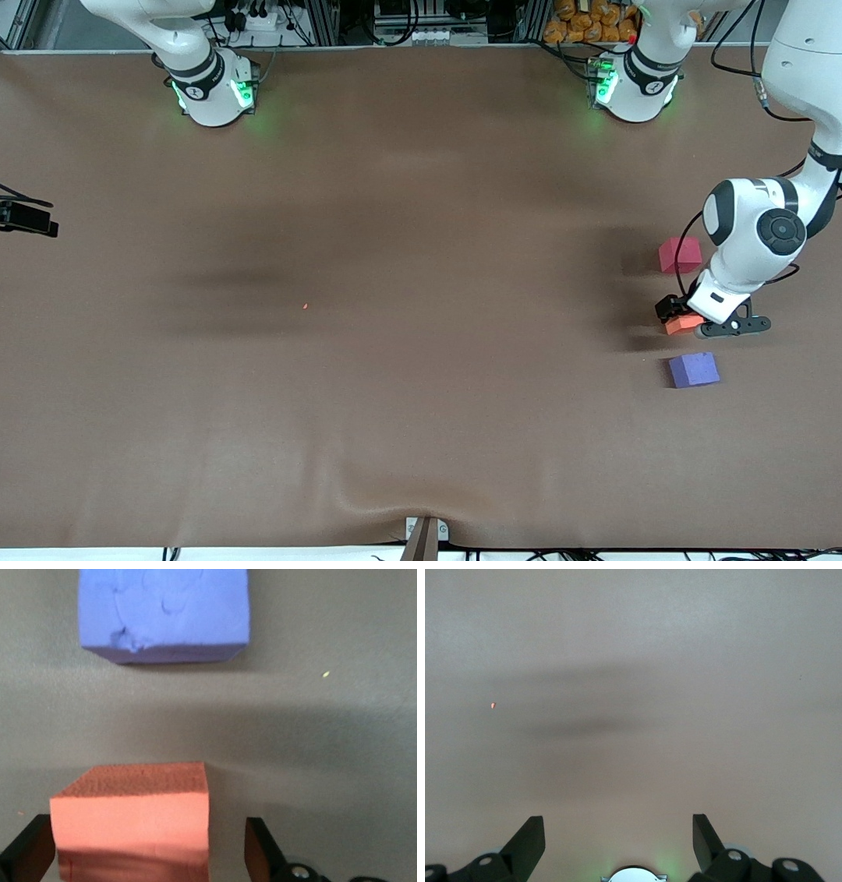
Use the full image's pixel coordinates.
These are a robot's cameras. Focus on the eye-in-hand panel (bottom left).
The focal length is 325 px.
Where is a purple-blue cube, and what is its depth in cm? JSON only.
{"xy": [163, 584], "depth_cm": 11.5}
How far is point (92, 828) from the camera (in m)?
0.120
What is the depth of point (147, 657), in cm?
14.7
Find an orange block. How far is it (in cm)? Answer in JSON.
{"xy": [130, 831], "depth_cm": 12.0}
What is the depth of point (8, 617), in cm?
17.8
